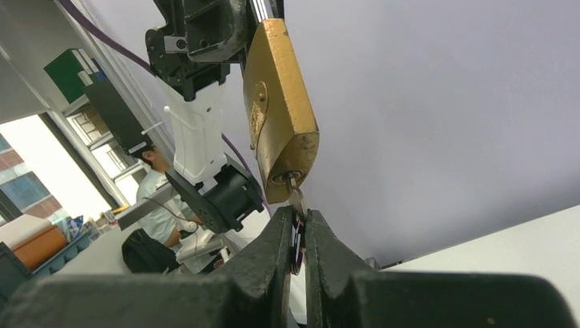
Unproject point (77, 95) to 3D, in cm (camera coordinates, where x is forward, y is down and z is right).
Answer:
(264.4, -51.0, -157.5)

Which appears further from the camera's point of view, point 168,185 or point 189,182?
point 168,185

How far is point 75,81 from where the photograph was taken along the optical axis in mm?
2610

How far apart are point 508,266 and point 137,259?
2531 millimetres

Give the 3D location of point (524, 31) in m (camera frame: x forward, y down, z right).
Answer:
(0.602, -0.237, 0.419)

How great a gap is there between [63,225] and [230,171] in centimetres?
252.3

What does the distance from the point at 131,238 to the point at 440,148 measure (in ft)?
8.441

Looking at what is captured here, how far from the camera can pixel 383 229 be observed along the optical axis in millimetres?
811

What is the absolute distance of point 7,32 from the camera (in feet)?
9.316

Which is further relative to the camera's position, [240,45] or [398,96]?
[398,96]

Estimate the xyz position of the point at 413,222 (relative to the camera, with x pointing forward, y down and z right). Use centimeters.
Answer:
(78.8, 13.5, 28.7)

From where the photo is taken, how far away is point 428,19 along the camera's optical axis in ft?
2.057

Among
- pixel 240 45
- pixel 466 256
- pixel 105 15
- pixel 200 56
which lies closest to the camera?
pixel 240 45

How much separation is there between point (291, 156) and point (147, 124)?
2.448 feet

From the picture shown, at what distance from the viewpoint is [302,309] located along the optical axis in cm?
54.8

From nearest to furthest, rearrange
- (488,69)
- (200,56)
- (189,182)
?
1. (200,56)
2. (189,182)
3. (488,69)

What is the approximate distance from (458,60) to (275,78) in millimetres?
631

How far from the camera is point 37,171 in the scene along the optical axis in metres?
2.873

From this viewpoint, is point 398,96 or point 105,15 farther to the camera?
point 105,15

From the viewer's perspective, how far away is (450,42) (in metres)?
0.633

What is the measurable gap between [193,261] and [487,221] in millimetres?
1269

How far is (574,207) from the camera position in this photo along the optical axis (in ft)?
2.127

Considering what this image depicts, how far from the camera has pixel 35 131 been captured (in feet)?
9.587
